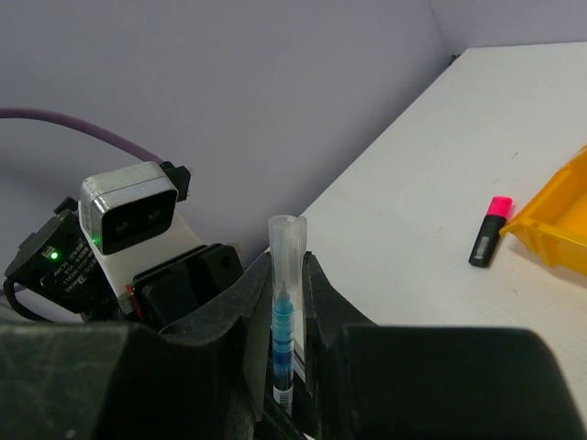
What's the spatial distance between the surface at (141,274) and the surface at (315,60) (inches)? Leave out the unit. -> 24.6
From the viewpoint of this shot, is the surface at (252,51) under 10 in away? Reply YES or NO. -> NO
In terms of distance to the camera, which is greater: the surface at (474,103) or the surface at (141,274)? -> surface at (474,103)
Roughly how far is the surface at (229,212) from the surface at (145,256) in the actual scene (inches)? Leave out the unit. -> 20.8
Let me know the depth of the surface at (145,256). I need it in inches. Leave out the unit. -> 8.1
Between the surface at (474,103) and the surface at (252,51), what's the distance (inches)? Leave out the unit. -> 16.6
